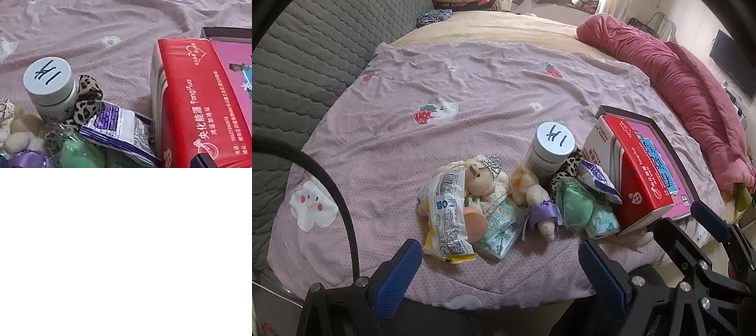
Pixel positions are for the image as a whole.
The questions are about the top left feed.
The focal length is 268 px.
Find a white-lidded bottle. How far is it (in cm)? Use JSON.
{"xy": [49, 86], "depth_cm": 24.5}
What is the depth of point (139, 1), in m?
0.545
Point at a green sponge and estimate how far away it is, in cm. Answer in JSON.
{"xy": [82, 164], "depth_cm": 23.0}
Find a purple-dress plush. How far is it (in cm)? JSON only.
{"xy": [28, 164], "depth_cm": 22.6}
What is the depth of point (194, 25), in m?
0.455
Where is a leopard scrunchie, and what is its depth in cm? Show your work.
Pixel: (88, 100)
Endpoints: (52, 154), (96, 81)
Apparent size = sqrt((96 - 52)**2 + (154 - 81)**2) = 85 px
True size ~ 8.6 cm
Depth = focal length * true size / apparent size = 268 * 8.6 / 85 = 27.1 cm
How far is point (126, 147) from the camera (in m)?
0.223
